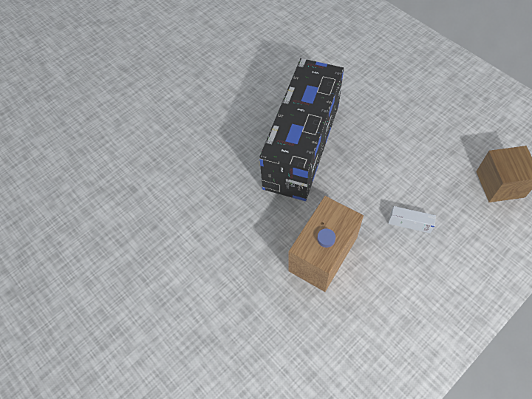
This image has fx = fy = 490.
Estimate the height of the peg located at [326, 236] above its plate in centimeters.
0.7

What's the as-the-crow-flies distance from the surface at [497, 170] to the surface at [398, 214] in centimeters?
14.2

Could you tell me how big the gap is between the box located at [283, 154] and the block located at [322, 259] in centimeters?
3.5

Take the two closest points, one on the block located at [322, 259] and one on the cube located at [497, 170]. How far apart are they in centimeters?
19.4

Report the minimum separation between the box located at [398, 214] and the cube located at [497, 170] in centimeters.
8.9

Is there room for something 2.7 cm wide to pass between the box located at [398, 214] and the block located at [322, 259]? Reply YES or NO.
YES

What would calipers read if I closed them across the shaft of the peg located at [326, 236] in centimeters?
2.2

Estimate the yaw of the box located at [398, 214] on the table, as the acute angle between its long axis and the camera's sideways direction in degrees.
16

